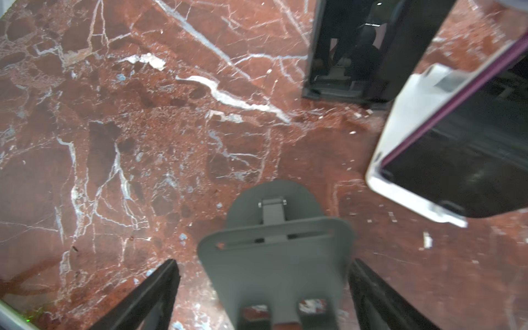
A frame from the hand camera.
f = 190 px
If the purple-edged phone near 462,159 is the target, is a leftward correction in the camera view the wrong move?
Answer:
yes
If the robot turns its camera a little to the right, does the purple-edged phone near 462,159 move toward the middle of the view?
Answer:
yes
